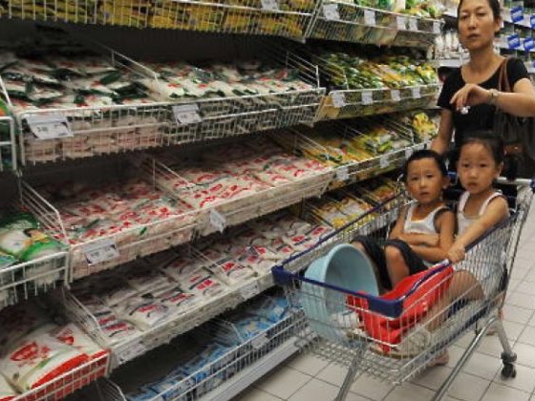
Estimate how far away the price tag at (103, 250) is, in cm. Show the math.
Edges: (84, 256), (116, 246)
Real span: about 10.0 cm
Span in the image = sqrt((116 - 84)^2 + (256 - 246)^2) = 34 px
Focal length: about 510 px
Depth = focal length * real span / span in the image = 510 * 10.0 / 34 = 150.0 cm
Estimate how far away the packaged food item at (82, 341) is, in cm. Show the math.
Edges: (57, 325), (102, 355)
Real span: about 17.2 cm
Span in the image = sqrt((102 - 57)^2 + (355 - 325)^2) = 54 px
Depth = focal length * real span / span in the image = 510 * 17.2 / 54 = 162.4 cm
